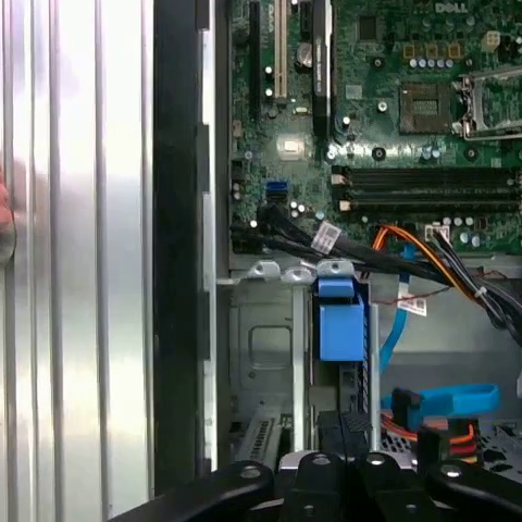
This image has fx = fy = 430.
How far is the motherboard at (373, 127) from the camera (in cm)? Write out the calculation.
Real size ≈ 21.4 cm
Endpoints: (231, 127), (500, 127)
Size in the image = 500 - 231 = 269 px
Distance from the camera = focal length × real size / size in the image = 430 × 21.4 / 269 = 34.2 cm
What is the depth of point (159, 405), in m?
0.190
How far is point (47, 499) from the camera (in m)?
0.367
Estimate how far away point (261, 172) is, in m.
0.349
